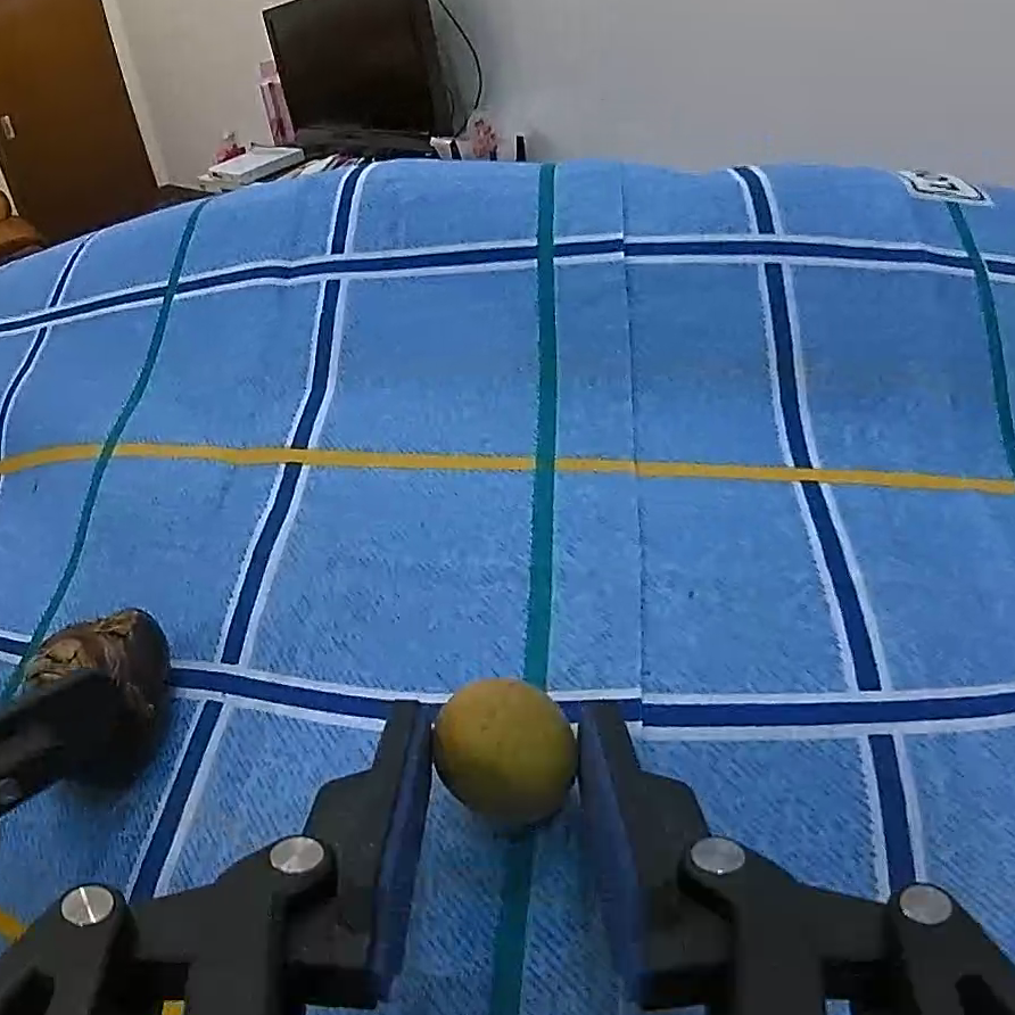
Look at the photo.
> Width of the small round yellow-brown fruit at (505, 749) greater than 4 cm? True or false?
False.
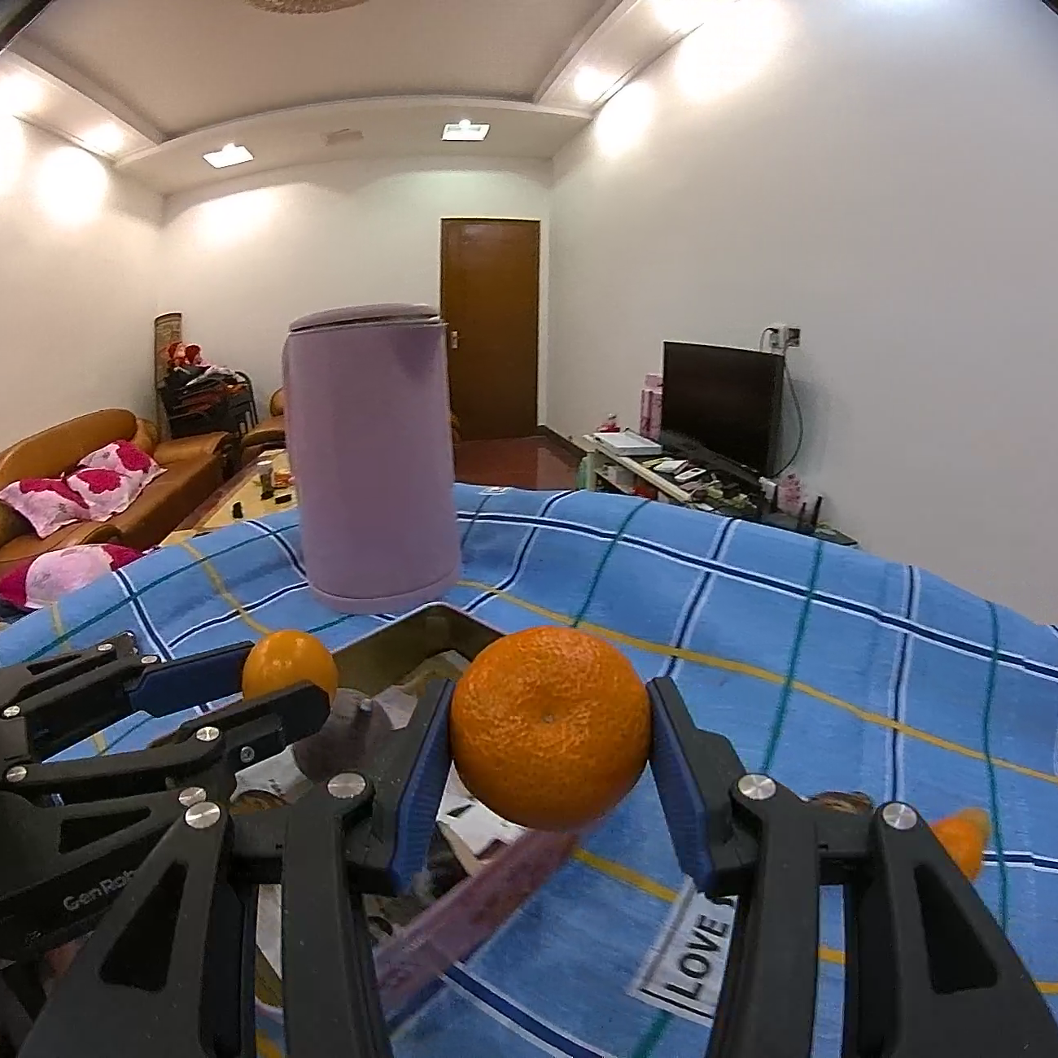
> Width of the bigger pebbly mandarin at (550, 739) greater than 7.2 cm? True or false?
False.
